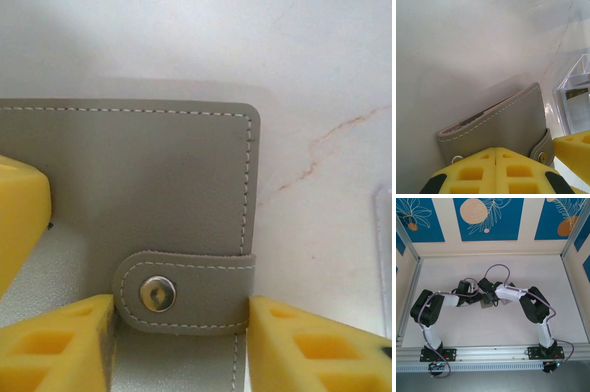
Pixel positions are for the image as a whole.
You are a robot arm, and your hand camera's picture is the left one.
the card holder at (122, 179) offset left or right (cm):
1.7 to the left
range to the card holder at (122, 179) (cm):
8.8
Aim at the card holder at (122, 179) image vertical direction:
up
